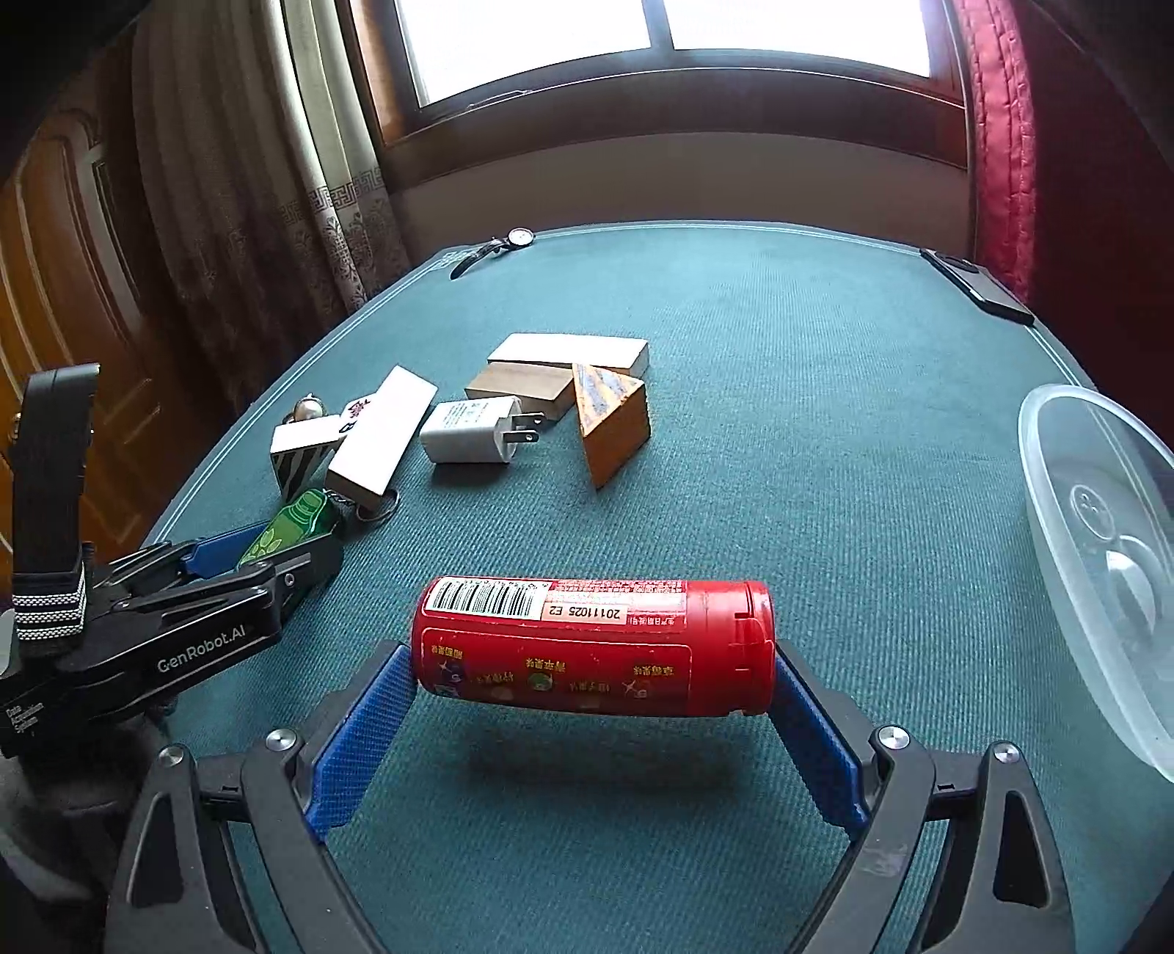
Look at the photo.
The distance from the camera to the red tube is 3.9 inches.
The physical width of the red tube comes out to 1.3 inches.
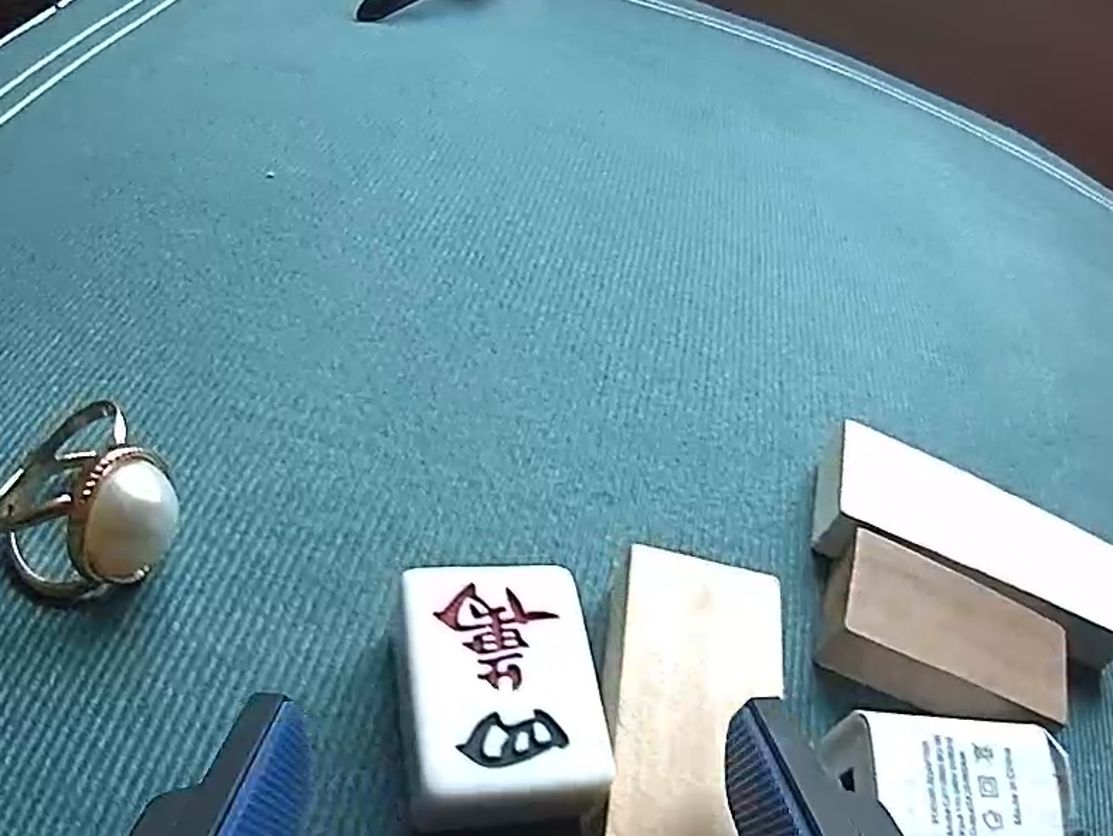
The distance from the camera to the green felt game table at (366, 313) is 8.0 inches.
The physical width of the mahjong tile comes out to 1.2 inches.
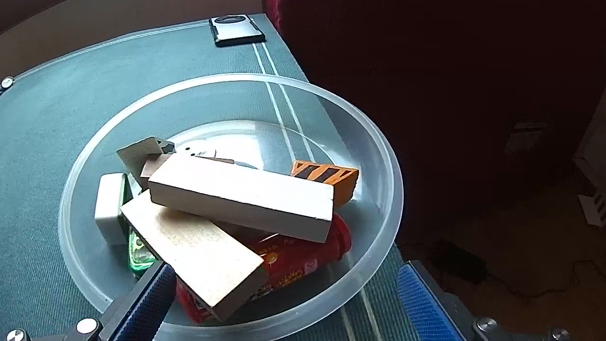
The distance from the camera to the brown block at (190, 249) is 4.9 inches.
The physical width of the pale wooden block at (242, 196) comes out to 1.1 inches.
